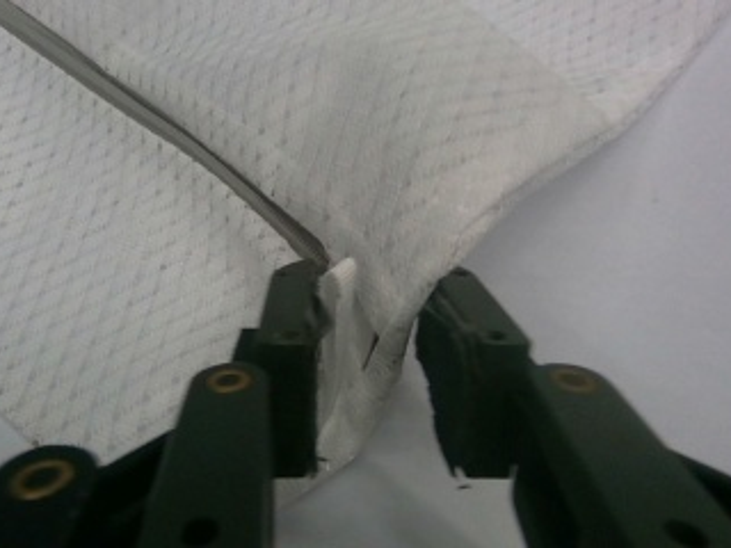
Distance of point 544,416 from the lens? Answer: 6.3 cm.
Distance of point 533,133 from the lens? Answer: 12.2 cm.
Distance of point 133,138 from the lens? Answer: 16.1 cm.
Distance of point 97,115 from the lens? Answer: 16.4 cm.
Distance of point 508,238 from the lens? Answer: 14.9 cm.
